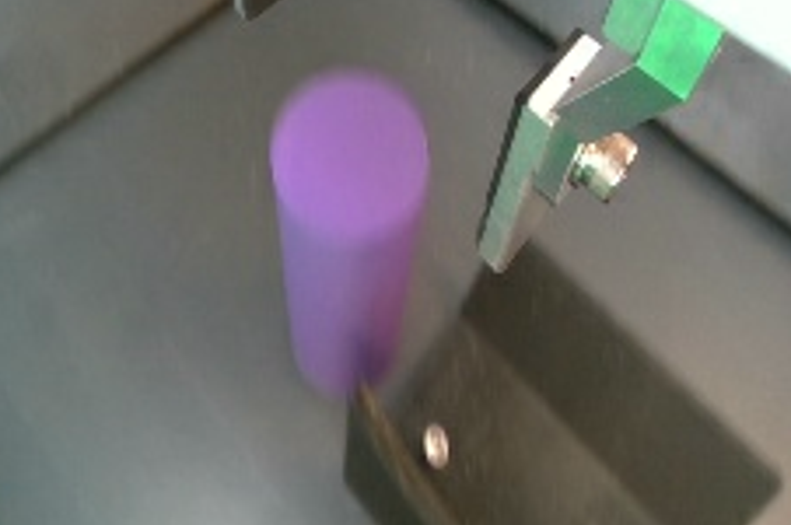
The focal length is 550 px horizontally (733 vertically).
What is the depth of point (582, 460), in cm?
22.4
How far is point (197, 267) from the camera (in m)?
0.268
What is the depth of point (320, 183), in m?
0.168
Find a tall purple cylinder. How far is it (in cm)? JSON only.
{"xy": [348, 148], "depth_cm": 17.4}
